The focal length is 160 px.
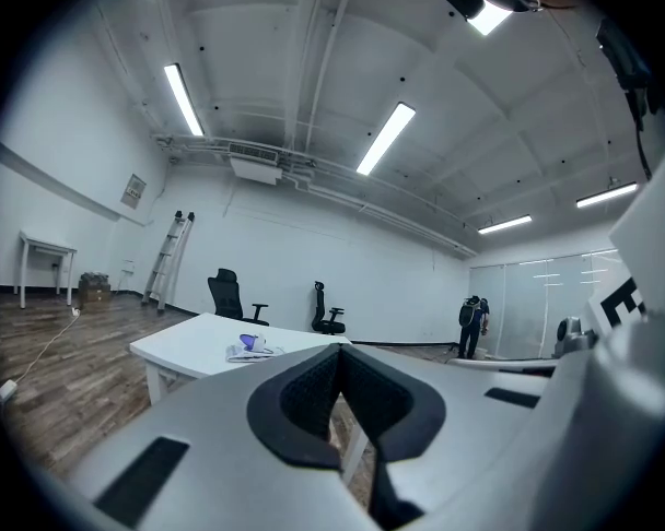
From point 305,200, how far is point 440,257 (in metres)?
3.73

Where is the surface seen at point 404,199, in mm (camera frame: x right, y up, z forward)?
(1660, 1547, 3507)

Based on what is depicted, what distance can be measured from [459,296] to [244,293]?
5.51 meters

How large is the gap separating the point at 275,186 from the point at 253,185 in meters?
0.46

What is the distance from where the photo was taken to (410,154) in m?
2.56

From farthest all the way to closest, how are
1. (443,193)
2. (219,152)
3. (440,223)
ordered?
(440,223) > (443,193) > (219,152)

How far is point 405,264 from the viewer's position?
3660 mm

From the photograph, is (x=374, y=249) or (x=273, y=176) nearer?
(x=273, y=176)

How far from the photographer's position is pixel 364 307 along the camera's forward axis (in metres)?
3.31

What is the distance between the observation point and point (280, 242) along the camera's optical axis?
3060mm

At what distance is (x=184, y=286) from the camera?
2.51 metres

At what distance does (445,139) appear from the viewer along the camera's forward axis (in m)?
2.01

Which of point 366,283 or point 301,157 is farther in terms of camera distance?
point 366,283

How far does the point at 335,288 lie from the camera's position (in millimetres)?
3208

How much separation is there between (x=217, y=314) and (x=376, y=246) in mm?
3132

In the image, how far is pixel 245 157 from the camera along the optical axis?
234.7 centimetres

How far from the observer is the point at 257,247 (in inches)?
116.07

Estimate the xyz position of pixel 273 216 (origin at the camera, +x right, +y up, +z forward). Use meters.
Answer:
(-1.148, 0.954, 3.082)

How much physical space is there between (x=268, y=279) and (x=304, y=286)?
68.3 centimetres

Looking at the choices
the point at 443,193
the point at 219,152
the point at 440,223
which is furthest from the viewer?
the point at 440,223

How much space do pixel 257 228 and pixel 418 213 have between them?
12.270 feet

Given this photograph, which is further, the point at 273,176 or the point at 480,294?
the point at 480,294

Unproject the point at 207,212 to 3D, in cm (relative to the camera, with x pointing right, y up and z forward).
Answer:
(-248.3, 104.8, 276.0)
